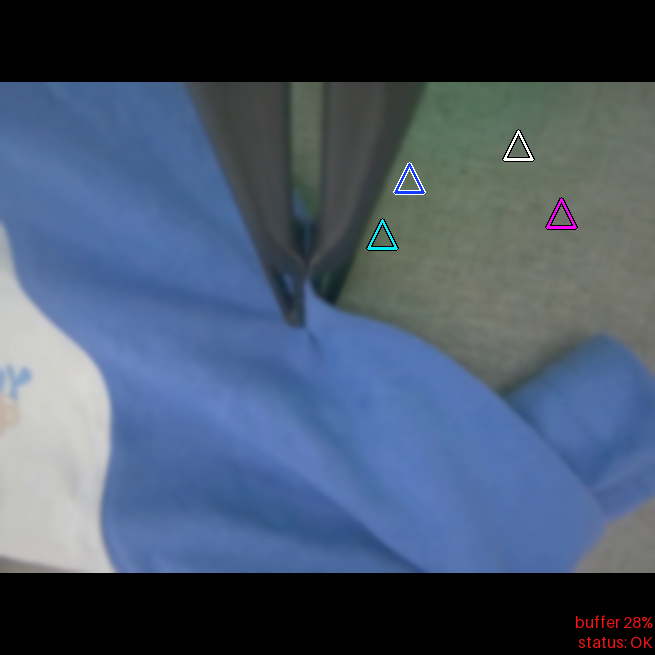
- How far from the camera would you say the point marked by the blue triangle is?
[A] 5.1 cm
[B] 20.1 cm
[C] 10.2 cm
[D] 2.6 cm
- [C]
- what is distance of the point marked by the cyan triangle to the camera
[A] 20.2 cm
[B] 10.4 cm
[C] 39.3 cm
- [B]
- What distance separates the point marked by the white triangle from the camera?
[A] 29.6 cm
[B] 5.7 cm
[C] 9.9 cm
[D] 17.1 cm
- [C]
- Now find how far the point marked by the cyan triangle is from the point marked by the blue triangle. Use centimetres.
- 1.8 cm
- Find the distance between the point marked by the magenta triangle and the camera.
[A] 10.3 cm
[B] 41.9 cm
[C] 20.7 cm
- [A]
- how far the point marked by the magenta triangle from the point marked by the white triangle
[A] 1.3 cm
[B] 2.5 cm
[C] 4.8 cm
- [B]
